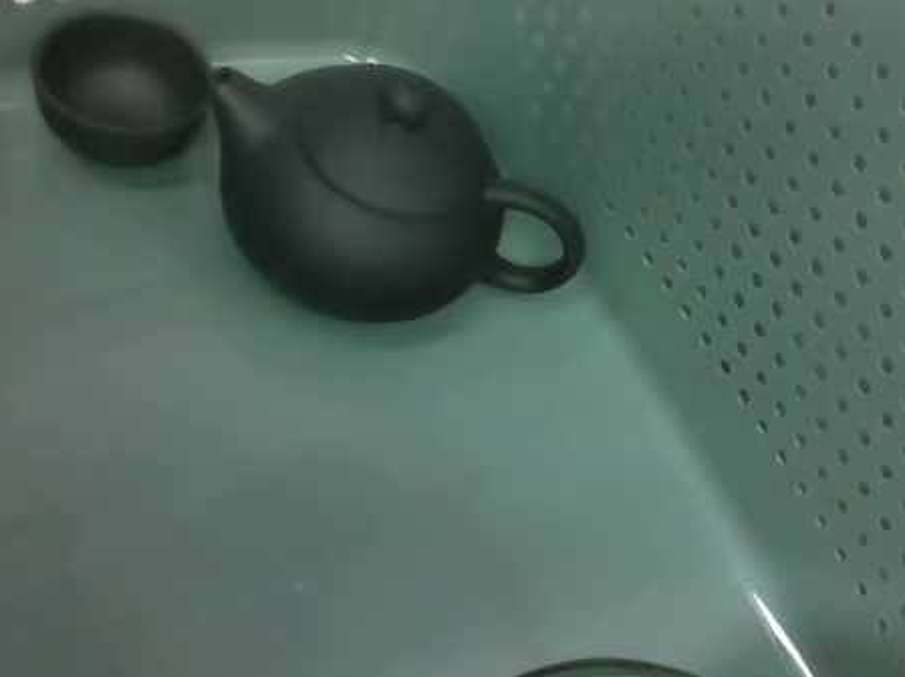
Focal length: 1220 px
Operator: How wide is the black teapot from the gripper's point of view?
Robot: 89 mm
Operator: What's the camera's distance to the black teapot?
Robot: 337 mm
